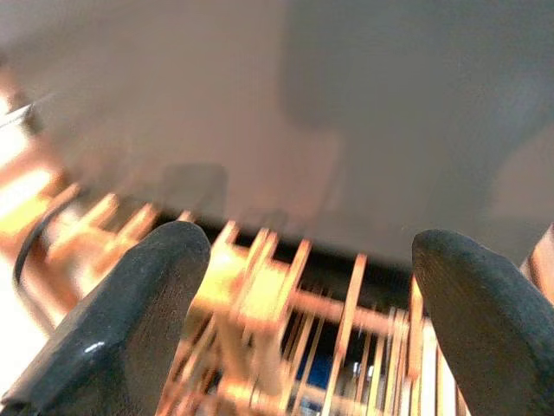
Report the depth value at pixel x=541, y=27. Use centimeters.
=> 14.4cm
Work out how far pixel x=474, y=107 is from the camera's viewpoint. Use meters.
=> 0.172m
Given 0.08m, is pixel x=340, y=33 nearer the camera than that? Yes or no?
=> No
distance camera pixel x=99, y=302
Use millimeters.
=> 61mm
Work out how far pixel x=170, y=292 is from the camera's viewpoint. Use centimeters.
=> 7.3cm
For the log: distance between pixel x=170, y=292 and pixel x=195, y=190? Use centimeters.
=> 22.3cm
